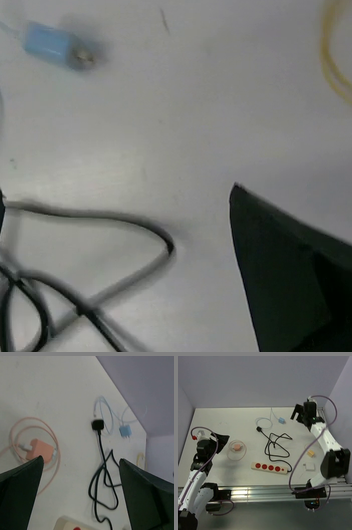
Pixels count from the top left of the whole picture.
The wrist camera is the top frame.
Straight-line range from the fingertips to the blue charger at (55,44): 21.4 cm.
